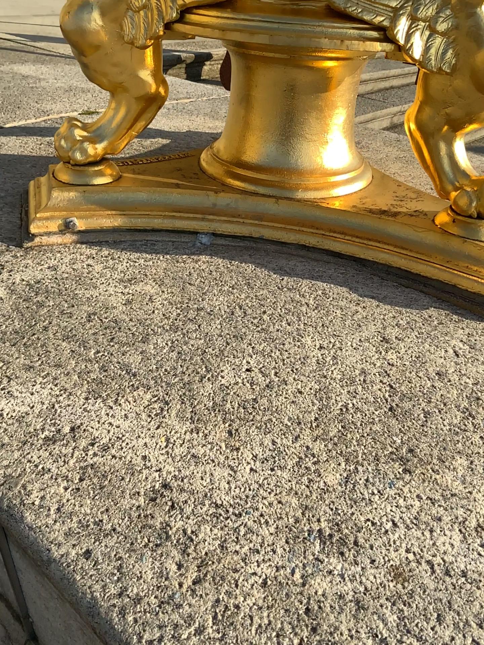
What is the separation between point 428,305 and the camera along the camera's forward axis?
764 millimetres

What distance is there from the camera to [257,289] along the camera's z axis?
77cm

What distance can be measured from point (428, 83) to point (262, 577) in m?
0.65

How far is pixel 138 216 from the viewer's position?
0.87 meters

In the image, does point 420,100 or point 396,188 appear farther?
point 396,188

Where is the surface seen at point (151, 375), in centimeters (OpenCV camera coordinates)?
(-10, 7, 60)

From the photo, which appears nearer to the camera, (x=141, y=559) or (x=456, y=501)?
(x=141, y=559)

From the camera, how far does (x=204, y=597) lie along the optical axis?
0.40 meters

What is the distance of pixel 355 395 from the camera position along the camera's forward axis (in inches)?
23.5

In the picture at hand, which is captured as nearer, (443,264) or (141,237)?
(443,264)

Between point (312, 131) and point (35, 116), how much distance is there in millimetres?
889

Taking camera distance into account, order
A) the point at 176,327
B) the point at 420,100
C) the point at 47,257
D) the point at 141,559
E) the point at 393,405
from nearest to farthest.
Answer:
the point at 141,559 < the point at 393,405 < the point at 176,327 < the point at 420,100 < the point at 47,257

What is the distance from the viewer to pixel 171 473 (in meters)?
0.49

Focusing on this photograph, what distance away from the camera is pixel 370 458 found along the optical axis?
20.5 inches

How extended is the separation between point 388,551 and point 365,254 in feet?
1.62

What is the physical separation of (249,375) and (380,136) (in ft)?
3.47

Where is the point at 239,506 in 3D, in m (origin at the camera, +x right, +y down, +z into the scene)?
(0.00, 0.17, 0.47)

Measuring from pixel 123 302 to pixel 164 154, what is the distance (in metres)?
0.54

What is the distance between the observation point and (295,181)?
2.93 feet

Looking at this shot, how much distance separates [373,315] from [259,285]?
166 millimetres

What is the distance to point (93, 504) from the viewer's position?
0.46 m

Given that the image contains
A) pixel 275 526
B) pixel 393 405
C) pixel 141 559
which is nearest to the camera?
pixel 141 559

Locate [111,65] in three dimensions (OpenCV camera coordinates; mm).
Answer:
(-191, -368, 790)
